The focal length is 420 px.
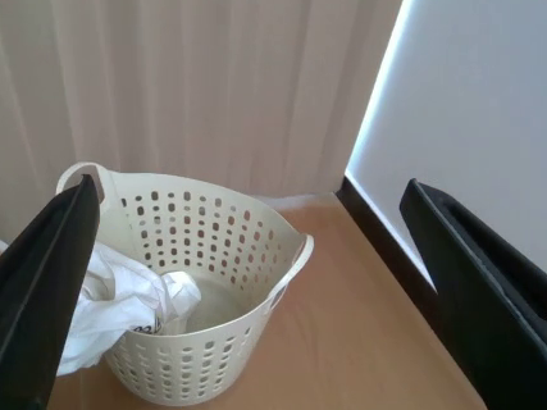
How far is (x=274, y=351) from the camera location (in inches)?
37.95

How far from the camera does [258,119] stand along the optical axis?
3.726ft

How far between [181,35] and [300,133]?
0.45 meters

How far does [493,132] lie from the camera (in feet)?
2.95

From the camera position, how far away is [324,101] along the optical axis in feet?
3.84

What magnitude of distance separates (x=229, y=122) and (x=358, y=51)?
1.206 ft

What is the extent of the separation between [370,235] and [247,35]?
2.268 ft

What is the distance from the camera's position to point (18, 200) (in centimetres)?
99.8

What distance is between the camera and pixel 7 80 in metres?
0.83

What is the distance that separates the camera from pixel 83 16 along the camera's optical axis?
0.80 metres

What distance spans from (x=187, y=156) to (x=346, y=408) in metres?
0.72

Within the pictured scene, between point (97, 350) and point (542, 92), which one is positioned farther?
point (542, 92)

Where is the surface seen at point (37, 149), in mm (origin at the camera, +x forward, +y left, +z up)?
(960, 577, 137)

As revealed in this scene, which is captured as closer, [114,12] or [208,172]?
[114,12]

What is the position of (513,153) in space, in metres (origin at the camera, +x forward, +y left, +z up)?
(0.866, -0.455, 0.099)

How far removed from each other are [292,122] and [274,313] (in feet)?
1.70

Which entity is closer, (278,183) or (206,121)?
(206,121)

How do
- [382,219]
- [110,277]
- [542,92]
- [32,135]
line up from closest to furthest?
[110,277]
[542,92]
[32,135]
[382,219]

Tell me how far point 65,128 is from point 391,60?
2.742 ft

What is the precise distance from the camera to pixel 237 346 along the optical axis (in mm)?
687

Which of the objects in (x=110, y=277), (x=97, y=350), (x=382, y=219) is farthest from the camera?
(x=382, y=219)

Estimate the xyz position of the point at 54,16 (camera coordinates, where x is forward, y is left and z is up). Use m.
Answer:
(0.764, 0.423, 0.366)

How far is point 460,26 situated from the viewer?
0.93 meters
